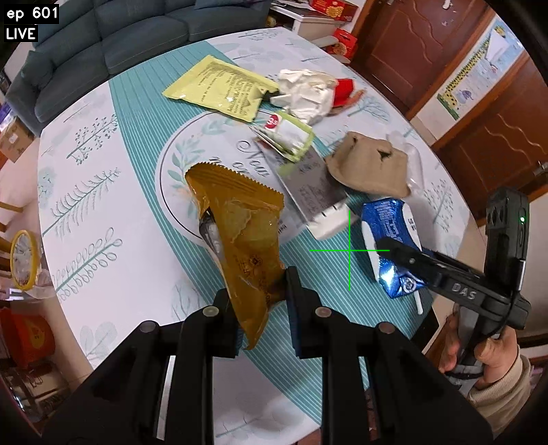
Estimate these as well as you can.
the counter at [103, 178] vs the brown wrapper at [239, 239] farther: The counter
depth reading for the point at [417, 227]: 28.7 centimeters
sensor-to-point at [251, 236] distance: 10.0 centimeters
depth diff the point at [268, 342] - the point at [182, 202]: -3.6 centimeters
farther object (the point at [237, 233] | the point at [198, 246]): The point at [198, 246]
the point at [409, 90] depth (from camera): 168.4 centimeters
